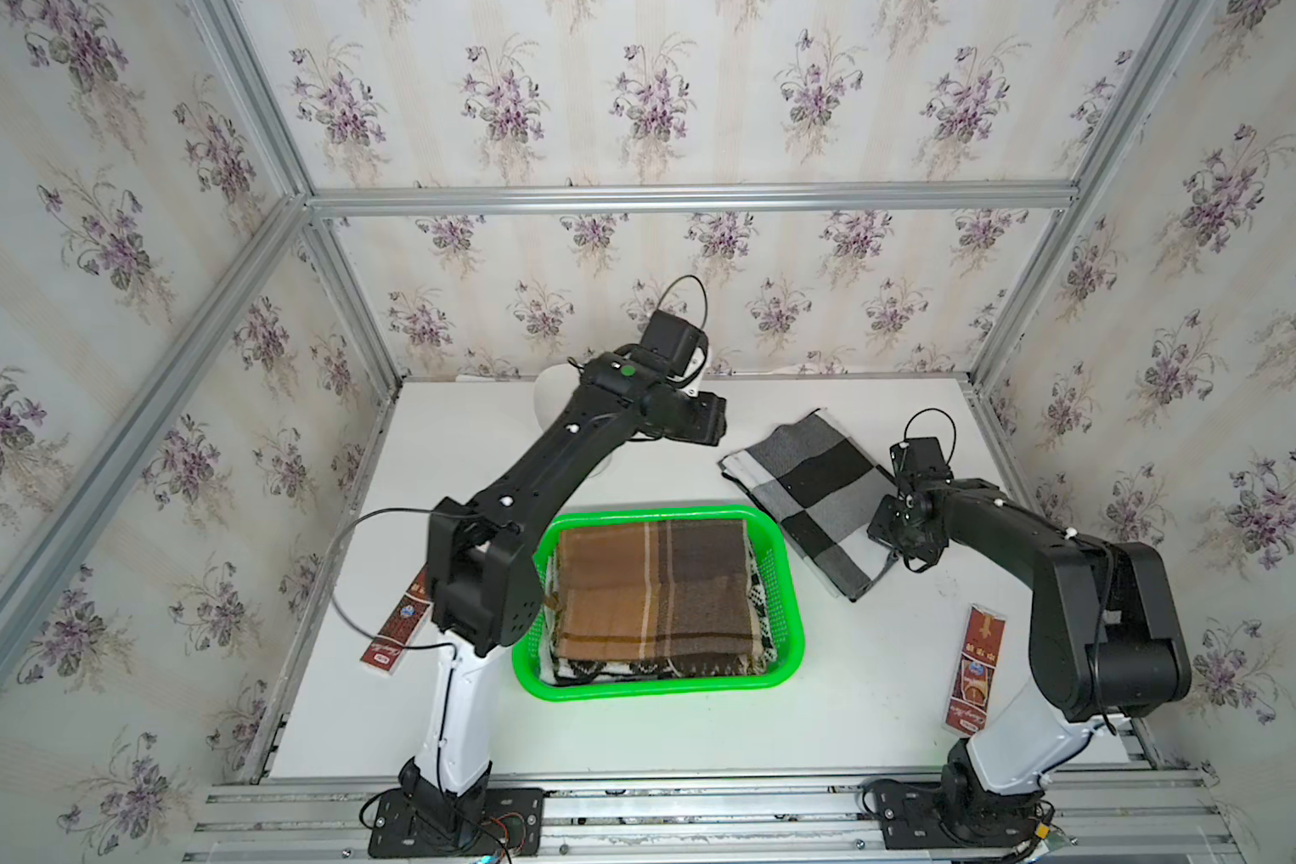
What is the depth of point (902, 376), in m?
1.271
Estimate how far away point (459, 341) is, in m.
1.197
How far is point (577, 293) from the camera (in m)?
1.128
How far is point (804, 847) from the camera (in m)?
0.739
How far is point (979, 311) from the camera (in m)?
1.168
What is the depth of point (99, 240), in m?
0.636
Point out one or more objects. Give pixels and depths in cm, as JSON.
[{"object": "brown plaid fringed scarf", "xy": [682, 595], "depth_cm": 84.1}, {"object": "aluminium front rail frame", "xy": [797, 843], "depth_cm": 73.7}, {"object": "aluminium enclosure frame bars", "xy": [318, 203], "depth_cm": 95.5}]
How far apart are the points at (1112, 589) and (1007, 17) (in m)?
0.743
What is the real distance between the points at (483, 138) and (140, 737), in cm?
86.2
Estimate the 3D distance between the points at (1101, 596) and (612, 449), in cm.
45.0
